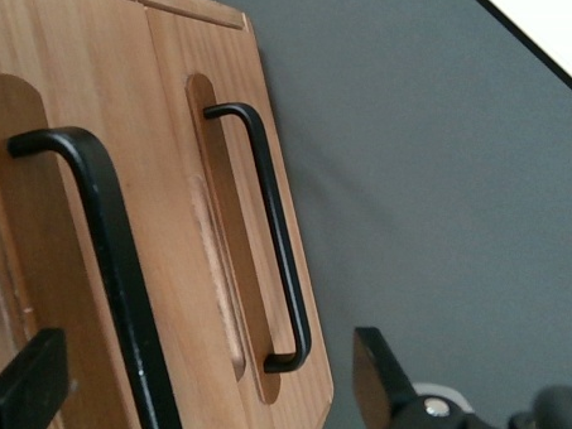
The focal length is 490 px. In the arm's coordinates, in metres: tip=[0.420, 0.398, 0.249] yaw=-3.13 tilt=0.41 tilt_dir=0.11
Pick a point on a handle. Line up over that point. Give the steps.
Handle: pixel (278, 364)
Where the gripper would land: (357, 181)
Offset right in the picture ~ -0.022 m
Offset up in the picture ~ -0.090 m
Picture right, in the arm's axes = (cos(yaw), sin(yaw)) = (cos(-3.13), sin(-3.13)) = (-1.000, -0.012)
Picture up, in the arm's axes = (-sin(yaw), cos(yaw)) = (0.012, -1.000)
Move = offset right * picture right + offset up * picture up = -0.022 * (-1.000, -0.012) + (-0.090) * (0.012, -1.000) = (0.021, 0.090) m
Goal = tip + move = (0.420, 0.398) + (0.021, 0.090) = (0.441, 0.488) m
Length of the move = sqrt(0.021**2 + 0.090**2) = 0.092 m
Already lined up (within 0.02 m)? 0.092 >= 0.02, so no
